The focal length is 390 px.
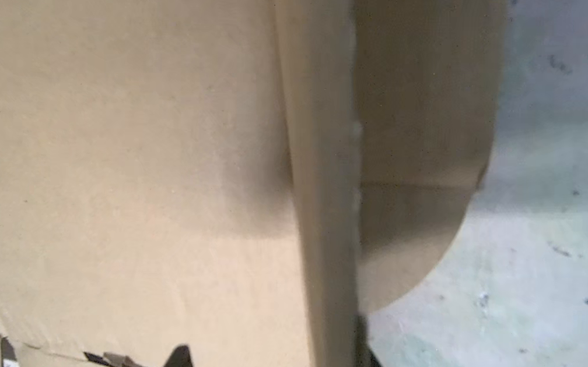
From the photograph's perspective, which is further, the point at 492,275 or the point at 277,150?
the point at 492,275

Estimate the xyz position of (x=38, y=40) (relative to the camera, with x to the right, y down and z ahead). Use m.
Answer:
(-0.067, -0.035, 0.096)

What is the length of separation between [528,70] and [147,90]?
0.090 metres

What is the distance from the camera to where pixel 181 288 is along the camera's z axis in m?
0.134

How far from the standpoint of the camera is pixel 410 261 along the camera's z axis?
4.66 inches

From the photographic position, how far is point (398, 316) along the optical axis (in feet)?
0.449

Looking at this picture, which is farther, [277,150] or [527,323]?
[527,323]

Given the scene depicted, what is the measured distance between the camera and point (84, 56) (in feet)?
0.316

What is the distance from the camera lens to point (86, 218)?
5.03 inches

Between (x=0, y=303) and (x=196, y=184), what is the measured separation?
4.89 inches

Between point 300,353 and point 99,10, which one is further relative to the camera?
point 300,353

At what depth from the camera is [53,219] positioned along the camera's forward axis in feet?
0.433

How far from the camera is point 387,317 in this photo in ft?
0.454

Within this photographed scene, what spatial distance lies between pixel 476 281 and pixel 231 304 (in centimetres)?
7.5

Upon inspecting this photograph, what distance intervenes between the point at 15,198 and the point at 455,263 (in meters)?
0.144

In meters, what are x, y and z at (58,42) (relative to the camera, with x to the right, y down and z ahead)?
(-0.062, -0.034, 0.096)

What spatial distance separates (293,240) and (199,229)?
0.029 m

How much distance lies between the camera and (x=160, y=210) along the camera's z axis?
119 millimetres

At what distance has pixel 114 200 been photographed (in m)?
0.121

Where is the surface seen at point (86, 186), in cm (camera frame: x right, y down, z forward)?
(-6.5, 0.1, 12.0)

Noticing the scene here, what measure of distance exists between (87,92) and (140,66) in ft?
0.064
